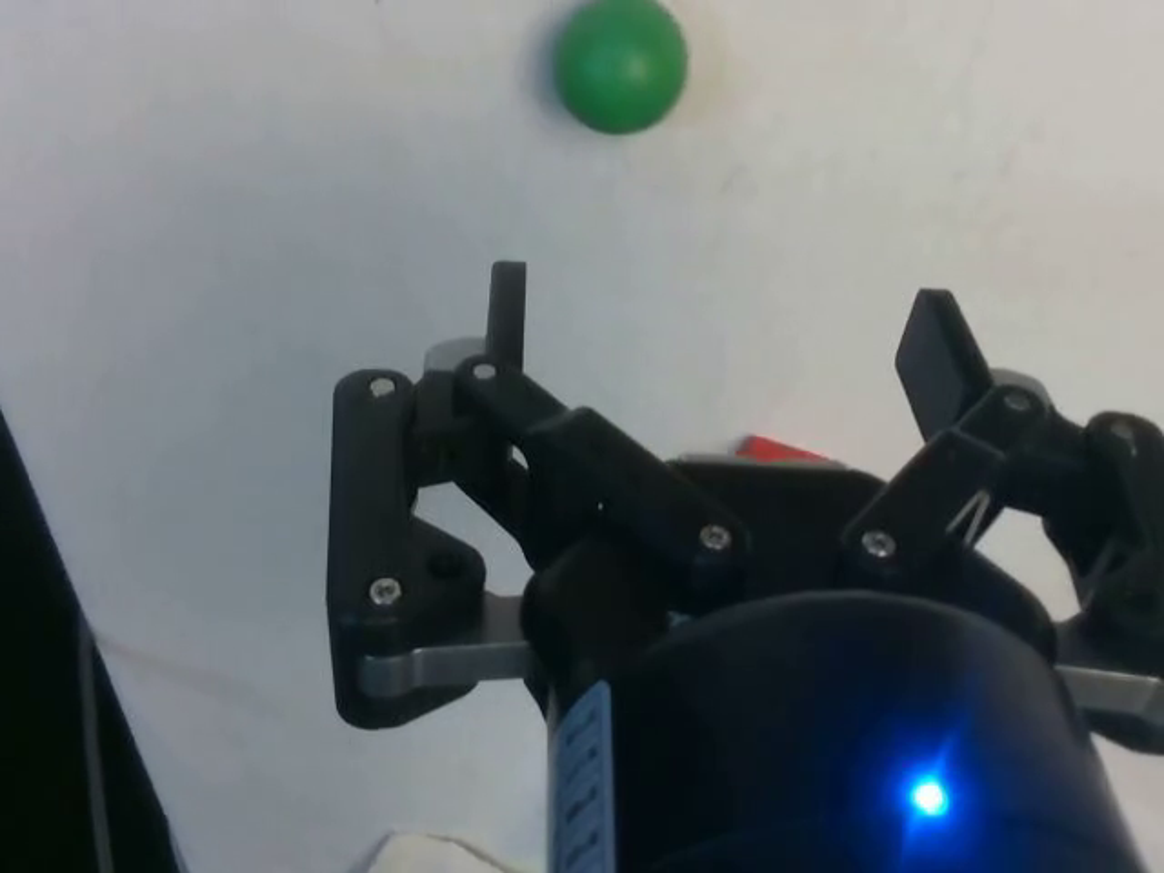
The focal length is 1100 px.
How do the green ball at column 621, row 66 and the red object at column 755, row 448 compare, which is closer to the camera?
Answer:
the green ball
